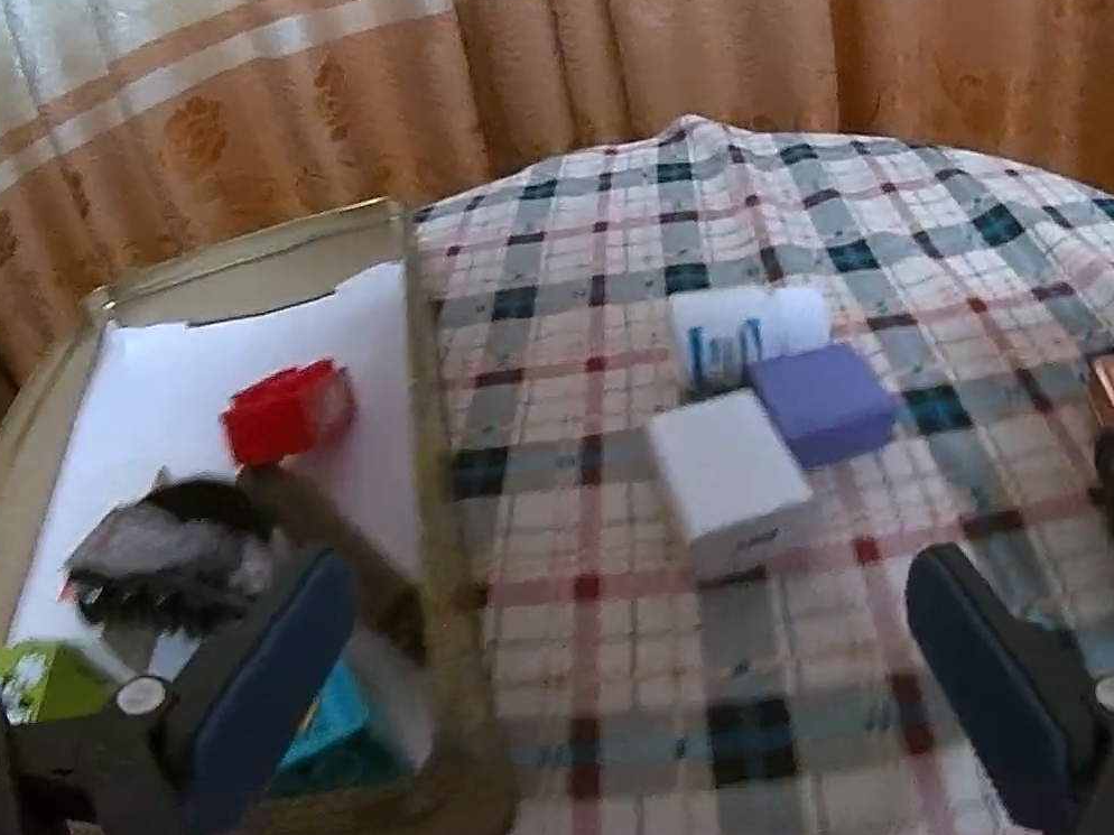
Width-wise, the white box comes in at 1.5 inches.
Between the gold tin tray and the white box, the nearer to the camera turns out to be the gold tin tray.
